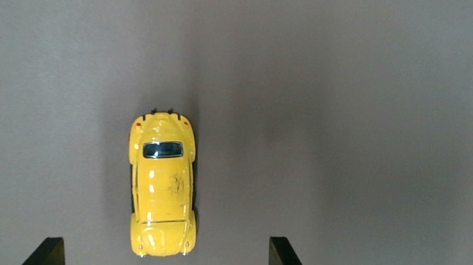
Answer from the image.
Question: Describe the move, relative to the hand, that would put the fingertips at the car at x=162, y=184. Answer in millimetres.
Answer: 7 left, 11 up, 60 forward

